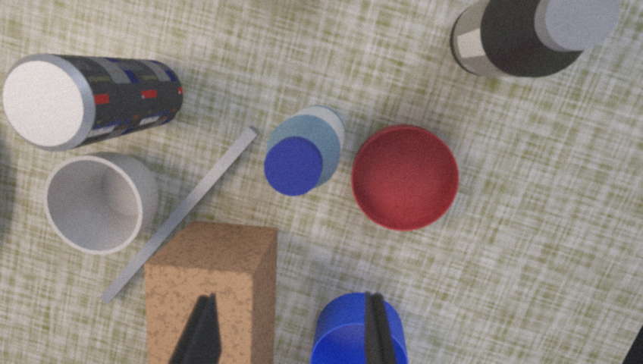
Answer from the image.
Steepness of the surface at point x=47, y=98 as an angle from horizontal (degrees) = 0 degrees
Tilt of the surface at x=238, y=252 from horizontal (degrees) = 90 degrees
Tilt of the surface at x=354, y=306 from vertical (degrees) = 0 degrees
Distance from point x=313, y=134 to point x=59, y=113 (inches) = 5.4 in
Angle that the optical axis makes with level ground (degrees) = 75 degrees
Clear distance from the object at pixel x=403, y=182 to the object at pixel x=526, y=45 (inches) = 2.1 in
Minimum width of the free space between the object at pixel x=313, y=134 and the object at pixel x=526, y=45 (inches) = 3.8 in
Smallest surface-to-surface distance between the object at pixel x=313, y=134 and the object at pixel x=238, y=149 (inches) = 1.0 in
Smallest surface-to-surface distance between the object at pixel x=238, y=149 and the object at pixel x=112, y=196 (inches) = 0.4 in
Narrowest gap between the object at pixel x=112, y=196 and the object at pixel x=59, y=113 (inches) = 0.8 in
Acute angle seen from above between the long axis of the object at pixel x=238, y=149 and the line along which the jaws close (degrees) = 46 degrees
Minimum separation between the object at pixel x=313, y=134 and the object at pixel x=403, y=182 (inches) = 0.5 in
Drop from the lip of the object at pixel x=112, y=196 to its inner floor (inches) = 2.1 in
